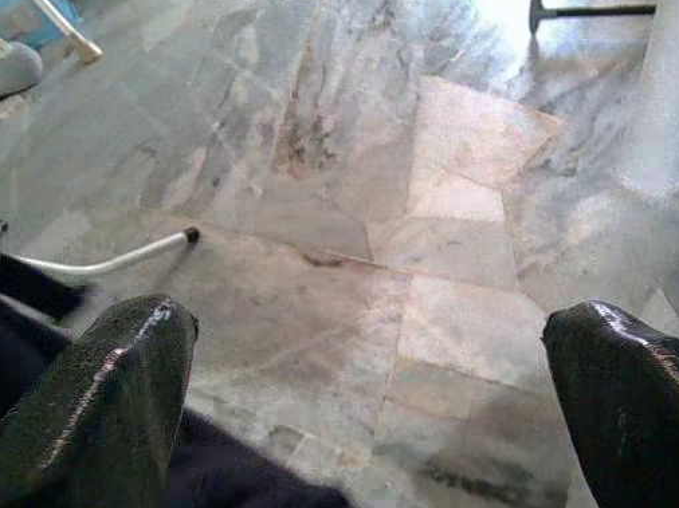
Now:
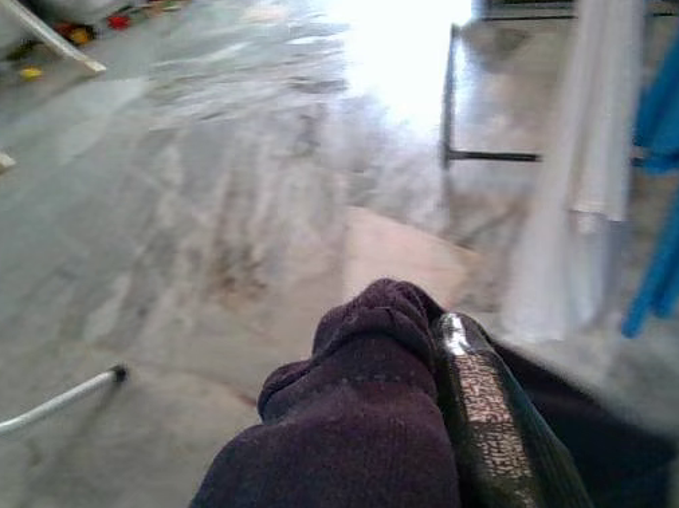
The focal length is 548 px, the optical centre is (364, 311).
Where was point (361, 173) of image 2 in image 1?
[440, 42]
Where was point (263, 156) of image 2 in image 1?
[339, 30]
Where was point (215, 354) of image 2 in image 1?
[281, 219]
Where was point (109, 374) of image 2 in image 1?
[182, 235]
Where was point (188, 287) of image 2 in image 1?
[259, 159]
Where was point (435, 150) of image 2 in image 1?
[522, 13]
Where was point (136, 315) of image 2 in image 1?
[209, 185]
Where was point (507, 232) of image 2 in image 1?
[597, 95]
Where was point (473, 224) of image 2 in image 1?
[558, 88]
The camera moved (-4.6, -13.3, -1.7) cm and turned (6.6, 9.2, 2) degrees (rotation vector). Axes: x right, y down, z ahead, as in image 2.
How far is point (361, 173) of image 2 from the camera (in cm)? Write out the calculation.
Match in image 1: (440, 42)
Lens distortion: small
Corrected for the turn = (440, 42) rotated by (-6.6, -9.2, -2) degrees = (342, 117)
Disparity in y = 117 − 173 = -56 px
Pixels from centre = 117 − 311 = -194 px
Depth = (focal length × move down − pixels from centre × move ahead) ÷ disparity = (548 × (-13.3) − (-194) × (-1.7)) ÷ (-56) = (-7288.4 − 329.8) ÷ (-56) = -7618.2 ÷ (-56) = 136.0 cm
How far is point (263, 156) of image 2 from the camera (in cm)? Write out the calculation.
Match in image 1: (339, 30)
Lens distortion: small
Corrected for the turn = (339, 30) rotated by (-6.6, -9.2, -2) degrees = (244, 103)
Disparity in y = 103 − 156 = -53 px
Pixels from centre = 103 − 311 = -208 px
Depth = (focal length × move down − pixels from centre × move ahead) ÷ disparity = (548 × (-13.3) − (-208) × (-1.7)) ÷ (-53) = (-7288.4 − 353.6) ÷ (-53) = -7642 ÷ (-53) = 144.2 cm
